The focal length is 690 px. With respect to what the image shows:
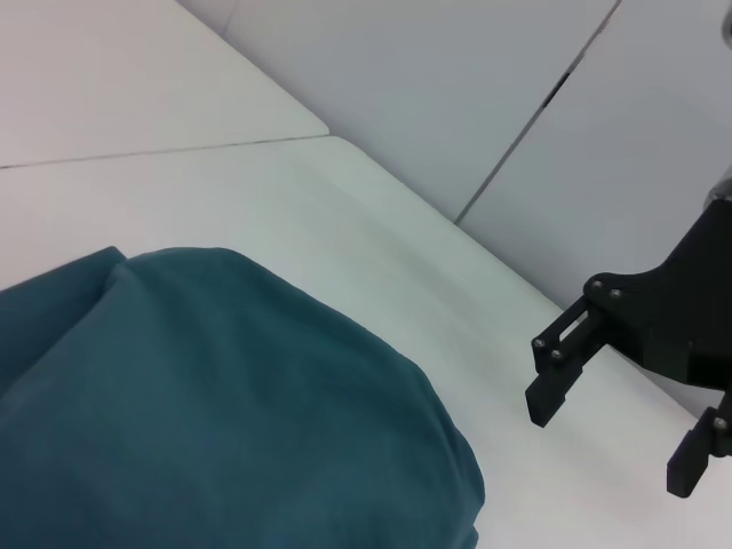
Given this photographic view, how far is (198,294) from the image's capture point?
1.162ft

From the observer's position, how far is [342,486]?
28.3 cm

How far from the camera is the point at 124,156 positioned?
0.522 metres

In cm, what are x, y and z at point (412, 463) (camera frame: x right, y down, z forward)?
(2.5, 8.5, 32.1)

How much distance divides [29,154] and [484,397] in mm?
359

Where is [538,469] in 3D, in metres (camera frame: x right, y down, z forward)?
(0.126, 0.133, 0.491)

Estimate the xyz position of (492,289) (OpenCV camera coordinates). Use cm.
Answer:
(13.7, 1.1, 71.2)

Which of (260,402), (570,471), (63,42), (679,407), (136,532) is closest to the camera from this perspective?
(136,532)

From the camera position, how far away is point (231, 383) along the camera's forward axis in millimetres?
309

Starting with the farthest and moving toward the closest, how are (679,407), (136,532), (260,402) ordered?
1. (679,407)
2. (260,402)
3. (136,532)

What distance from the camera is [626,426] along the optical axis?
2.058 feet

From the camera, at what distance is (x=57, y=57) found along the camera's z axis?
58.3 cm

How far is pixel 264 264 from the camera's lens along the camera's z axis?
0.506m

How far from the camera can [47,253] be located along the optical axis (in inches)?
15.31

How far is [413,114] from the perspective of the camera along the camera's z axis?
807mm

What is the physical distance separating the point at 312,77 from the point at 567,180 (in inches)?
12.85

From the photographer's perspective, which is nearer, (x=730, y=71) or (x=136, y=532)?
(x=136, y=532)

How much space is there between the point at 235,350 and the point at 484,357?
0.300 m

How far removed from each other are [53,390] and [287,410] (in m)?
0.102

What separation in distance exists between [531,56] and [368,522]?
0.594 metres

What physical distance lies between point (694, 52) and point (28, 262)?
2.022ft

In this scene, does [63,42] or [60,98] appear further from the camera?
[63,42]

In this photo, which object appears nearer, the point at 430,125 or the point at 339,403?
the point at 339,403
